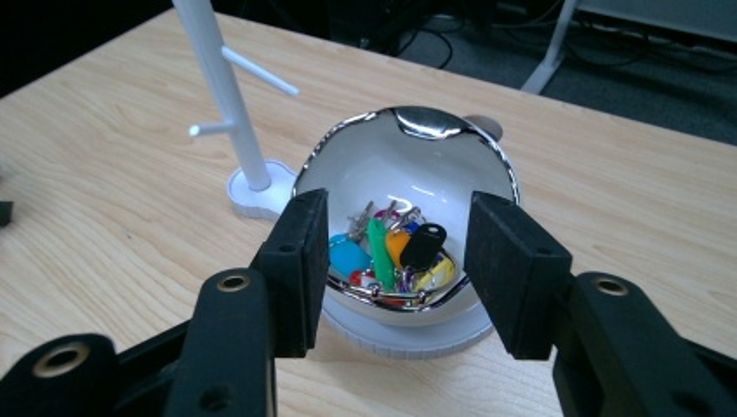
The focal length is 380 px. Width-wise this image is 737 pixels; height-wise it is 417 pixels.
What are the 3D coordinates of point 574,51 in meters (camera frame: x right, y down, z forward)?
(0.873, -0.664, 1.584)

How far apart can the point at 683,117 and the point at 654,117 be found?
0.313 feet

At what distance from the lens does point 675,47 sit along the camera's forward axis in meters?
1.54

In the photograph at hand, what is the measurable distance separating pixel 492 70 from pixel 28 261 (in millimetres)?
1581

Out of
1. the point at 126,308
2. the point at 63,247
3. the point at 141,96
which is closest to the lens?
the point at 126,308

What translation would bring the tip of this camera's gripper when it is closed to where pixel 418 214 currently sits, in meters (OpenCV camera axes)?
(0.027, -0.002, 0.158)

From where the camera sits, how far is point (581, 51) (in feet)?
5.18

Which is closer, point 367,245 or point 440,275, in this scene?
point 440,275

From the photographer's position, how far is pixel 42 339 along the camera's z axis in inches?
10.70

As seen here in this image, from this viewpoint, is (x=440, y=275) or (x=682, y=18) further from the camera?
(x=682, y=18)

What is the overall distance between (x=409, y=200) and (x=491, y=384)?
13.1cm

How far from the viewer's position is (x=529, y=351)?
0.257ft

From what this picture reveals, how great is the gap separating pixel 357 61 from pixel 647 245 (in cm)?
36.5

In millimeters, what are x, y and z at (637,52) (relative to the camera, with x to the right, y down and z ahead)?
(1111, -641, 1547)

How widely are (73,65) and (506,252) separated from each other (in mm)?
656

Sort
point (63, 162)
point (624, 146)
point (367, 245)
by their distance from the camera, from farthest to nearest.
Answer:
point (63, 162)
point (624, 146)
point (367, 245)

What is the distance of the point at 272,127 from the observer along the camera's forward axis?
40.6 cm

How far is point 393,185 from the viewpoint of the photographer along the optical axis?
0.28 m

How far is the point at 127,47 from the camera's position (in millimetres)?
541

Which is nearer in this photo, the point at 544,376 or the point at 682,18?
the point at 544,376

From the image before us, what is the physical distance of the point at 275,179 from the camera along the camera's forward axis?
1.108 feet

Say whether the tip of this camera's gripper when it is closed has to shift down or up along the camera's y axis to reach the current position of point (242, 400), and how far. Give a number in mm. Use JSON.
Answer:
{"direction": "down", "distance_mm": 17}

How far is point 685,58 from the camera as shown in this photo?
1.50 metres

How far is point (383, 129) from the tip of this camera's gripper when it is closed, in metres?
0.14

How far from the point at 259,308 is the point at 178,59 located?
55.0 cm

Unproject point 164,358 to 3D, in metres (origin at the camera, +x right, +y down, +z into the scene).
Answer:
(-0.036, 0.026, 0.066)

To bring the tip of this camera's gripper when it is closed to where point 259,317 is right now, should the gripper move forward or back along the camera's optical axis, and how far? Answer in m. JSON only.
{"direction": "back", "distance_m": 0.051}
